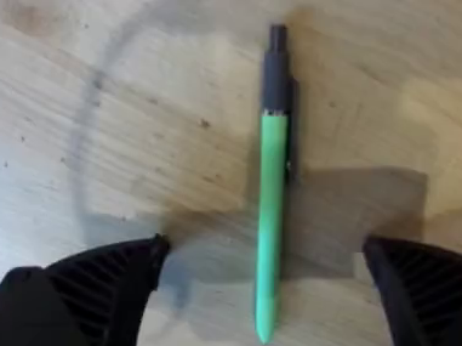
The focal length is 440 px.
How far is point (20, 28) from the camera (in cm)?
17.0
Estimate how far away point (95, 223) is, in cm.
20.1
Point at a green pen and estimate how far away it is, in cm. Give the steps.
Position in the image: (273, 193)
Edges: (266, 343), (280, 25)
Size in pixels = sqrt((280 - 266)**2 + (343 - 25)**2) = 318 px
Real size ~ 14.0 cm
Depth = focal length * real size / size in pixels = 440 * 14.0 / 318 = 19.4 cm
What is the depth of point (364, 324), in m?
0.226
